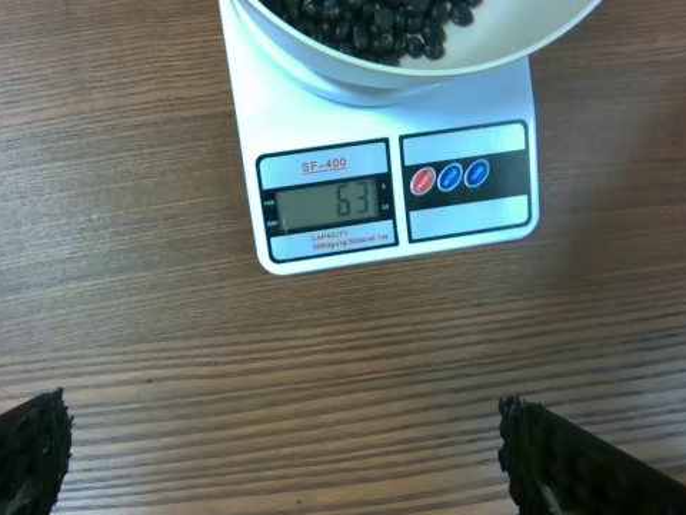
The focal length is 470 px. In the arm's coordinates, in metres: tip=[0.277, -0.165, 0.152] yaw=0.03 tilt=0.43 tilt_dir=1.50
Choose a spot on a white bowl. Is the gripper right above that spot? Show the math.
White bowl: at (518, 26)
Where the gripper would land: (279, 311)
Offset right in the image ~ 0.095 m
Offset up in the image ~ 0.127 m
Image right, in the arm's axes = (cos(yaw), sin(yaw)) = (cos(0.03), sin(0.03)) = (1.000, 0.030)
Image up, in the arm's axes = (-sin(yaw), cos(yaw)) = (-0.030, 1.000)
Move = offset right * image right + offset up * image up = 0.095 * (1.000, 0.030) + 0.127 * (-0.030, 1.000) = (0.091, 0.130) m
Target = tip + move = (0.277, -0.165) + (0.091, 0.130) = (0.368, -0.035) m
Length of the move = sqrt(0.091**2 + 0.130**2) = 0.159 m
Lined up (within 0.02 m)? 0.159 >= 0.02, so no
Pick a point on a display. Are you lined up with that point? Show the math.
Display: at (340, 202)
Where the gripper would land: (279, 311)
Offset right in the image ~ 0.031 m
Offset up in the image ~ 0.059 m
Image right, in the arm's axes = (cos(yaw), sin(yaw)) = (cos(0.03), sin(0.03)) = (1.000, 0.030)
Image up, in the arm's axes = (-sin(yaw), cos(yaw)) = (-0.030, 1.000)
Move = offset right * image right + offset up * image up = 0.031 * (1.000, 0.030) + 0.059 * (-0.030, 1.000) = (0.029, 0.060) m
Target = tip + move = (0.277, -0.165) + (0.029, 0.060) = (0.306, -0.105) m
Length of the move = sqrt(0.029**2 + 0.060**2) = 0.067 m
Lined up (within 0.02 m)? 0.067 >= 0.02, so no
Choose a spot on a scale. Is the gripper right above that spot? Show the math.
Scale: at (390, 172)
Where the gripper would land: (279, 311)
Offset right in the image ~ 0.055 m
Offset up in the image ~ 0.074 m
Image right, in the arm's axes = (cos(yaw), sin(yaw)) = (cos(0.03), sin(0.03)) = (1.000, 0.030)
Image up, in the arm's axes = (-sin(yaw), cos(yaw)) = (-0.030, 1.000)
Move = offset right * image right + offset up * image up = 0.055 * (1.000, 0.030) + 0.074 * (-0.030, 1.000) = (0.053, 0.076) m
Target = tip + move = (0.277, -0.165) + (0.053, 0.076) = (0.330, -0.089) m
Length of the move = sqrt(0.053**2 + 0.076**2) = 0.093 m
Lined up (within 0.02 m)? 0.093 >= 0.02, so no
